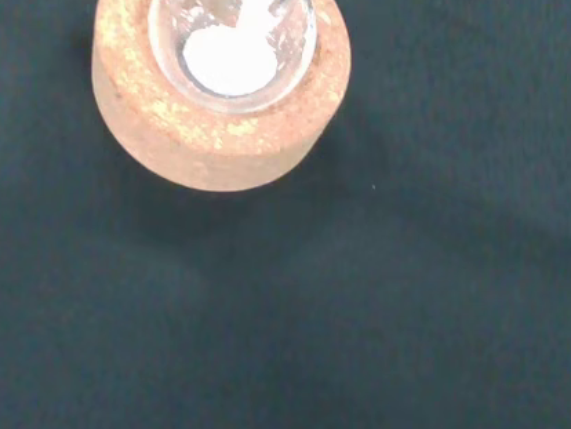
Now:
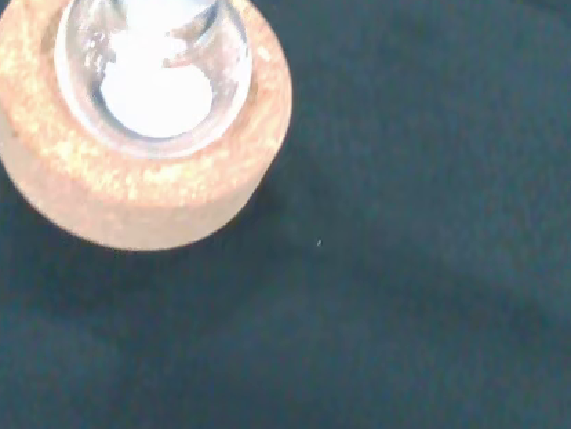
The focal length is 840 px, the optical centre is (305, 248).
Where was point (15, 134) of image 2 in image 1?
[119, 95]
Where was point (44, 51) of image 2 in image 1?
[139, 23]
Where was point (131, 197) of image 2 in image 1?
[217, 147]
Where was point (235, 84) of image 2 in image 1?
[301, 46]
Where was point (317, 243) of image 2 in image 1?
[372, 186]
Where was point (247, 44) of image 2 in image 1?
[312, 10]
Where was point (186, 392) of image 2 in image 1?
[262, 314]
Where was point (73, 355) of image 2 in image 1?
[168, 282]
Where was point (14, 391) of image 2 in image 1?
[121, 312]
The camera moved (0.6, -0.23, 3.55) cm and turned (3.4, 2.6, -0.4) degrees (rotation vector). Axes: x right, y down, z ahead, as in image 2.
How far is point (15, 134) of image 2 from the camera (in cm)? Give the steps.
In image 1: (119, 95)
Lens distortion: small
Corrected for the turn = (119, 95) rotated by (-3.4, -2.6, 0.4) degrees = (81, 143)
Disparity in x = 81 - 15 = 66 px
Pixels from centre = 81 - 305 = -224 px
Depth = (focal length · move right - pixels from centre · move ahead) / disparity = (840 · 0.6 - (-224) · 3.55) / 66 = (504 - (-795.2)) / 66 = 1299.2 / 66 = 19.7 cm
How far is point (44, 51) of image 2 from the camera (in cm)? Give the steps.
In image 1: (139, 23)
Lens distortion: small
Corrected for the turn = (139, 23) rotated by (-3.4, -2.6, 0.4) degrees = (103, 72)
Disparity in x = 103 - 44 = 59 px
Pixels from centre = 103 - 305 = -202 px
Depth = (focal length · move right - pixels from centre · move ahead) / disparity = (840 · 0.6 - (-202) · 3.55) / 59 = (504 - (-717.1)) / 59 = 1221.1 / 59 = 20.7 cm
